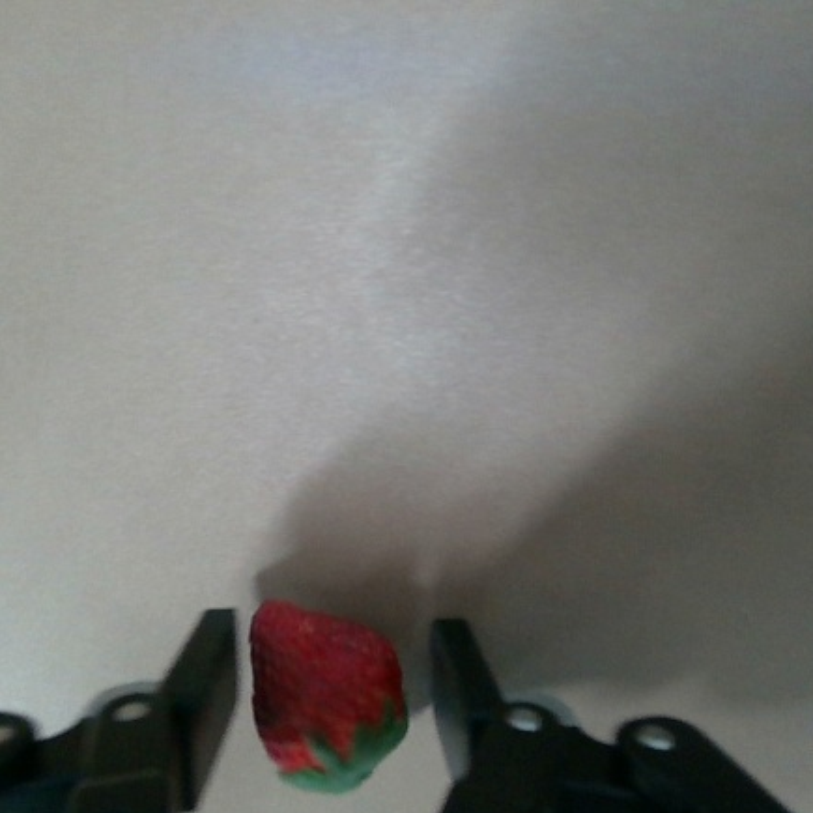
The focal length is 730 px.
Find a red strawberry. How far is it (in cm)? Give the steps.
Position in the image: (329, 703)
Opposite edges: (326, 615), (332, 791)
Apparent span = sqrt((332 - 326)^2 + (791 - 615)^2) = 176 px
Actual span ≈ 3.3 cm
Distance from the camera = focal length * actual span / apparent span = 730 * 3.3 / 176 = 13.7 cm
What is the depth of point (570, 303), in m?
0.129
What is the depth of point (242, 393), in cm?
15.2
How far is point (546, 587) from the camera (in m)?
0.143
